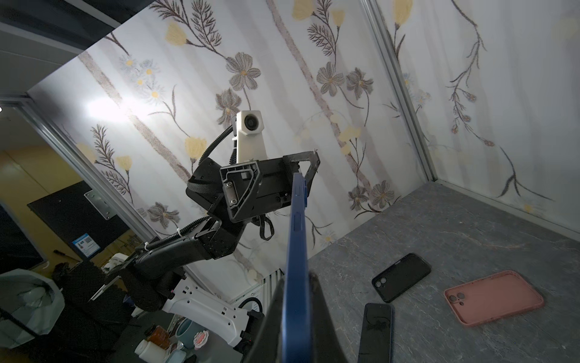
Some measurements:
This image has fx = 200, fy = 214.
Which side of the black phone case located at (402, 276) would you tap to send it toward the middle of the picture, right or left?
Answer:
right
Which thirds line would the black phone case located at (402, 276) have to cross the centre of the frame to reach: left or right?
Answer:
left
